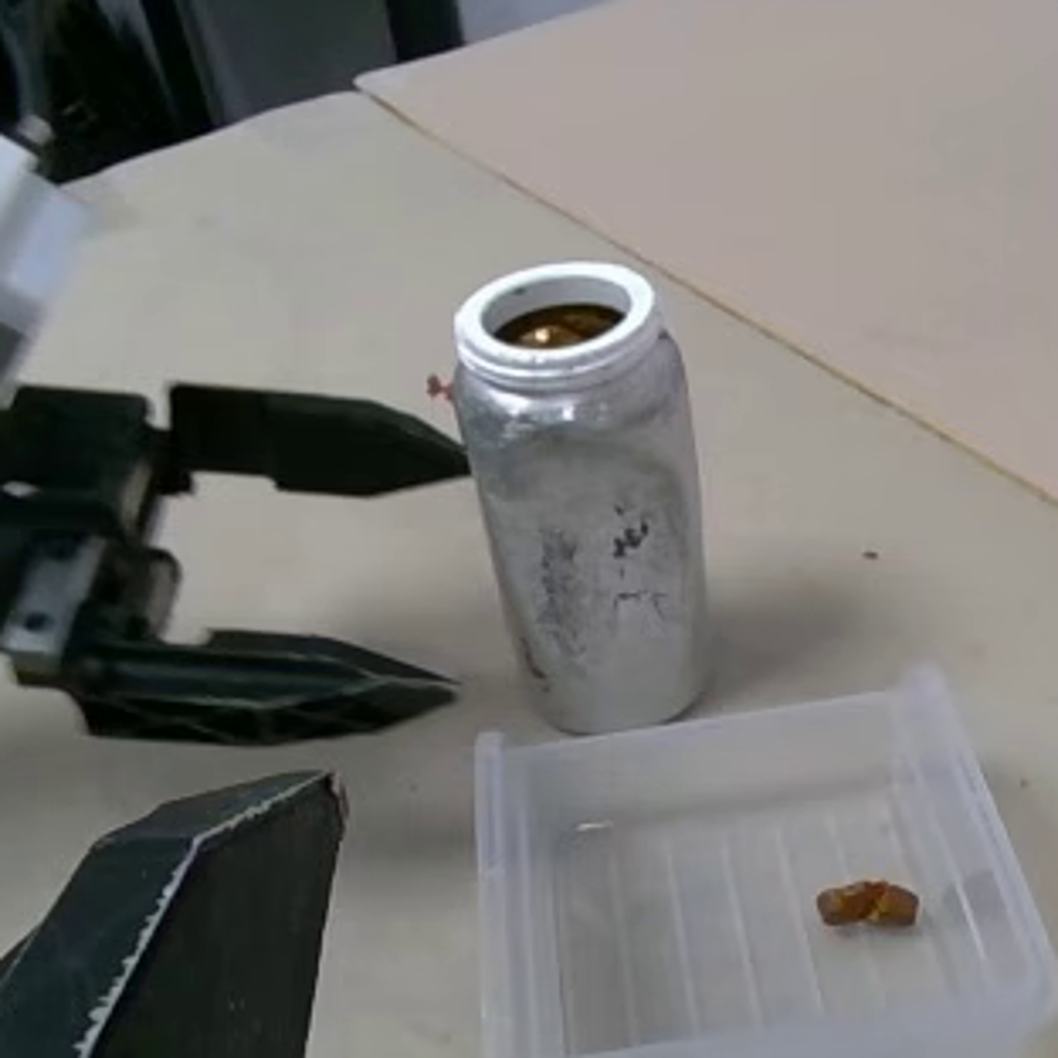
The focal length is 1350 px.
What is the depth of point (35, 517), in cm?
28.2
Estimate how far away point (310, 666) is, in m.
0.291
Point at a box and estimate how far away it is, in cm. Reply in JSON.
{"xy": [656, 818], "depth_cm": 32.1}
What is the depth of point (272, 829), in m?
0.088
